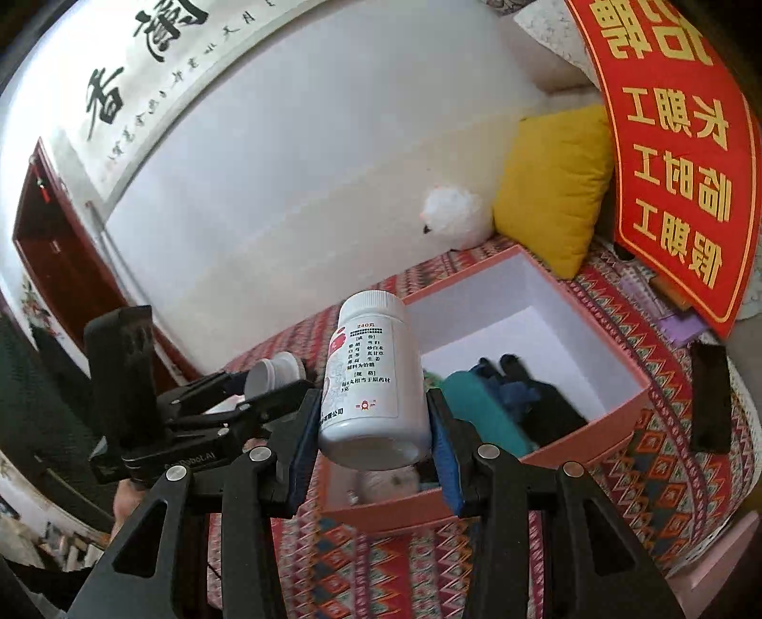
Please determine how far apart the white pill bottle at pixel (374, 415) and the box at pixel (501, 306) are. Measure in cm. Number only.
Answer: 49.7
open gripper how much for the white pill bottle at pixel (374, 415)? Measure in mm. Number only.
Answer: 30
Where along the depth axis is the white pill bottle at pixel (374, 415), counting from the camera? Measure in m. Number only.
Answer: 0.085
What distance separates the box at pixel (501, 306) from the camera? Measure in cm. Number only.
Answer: 53.3
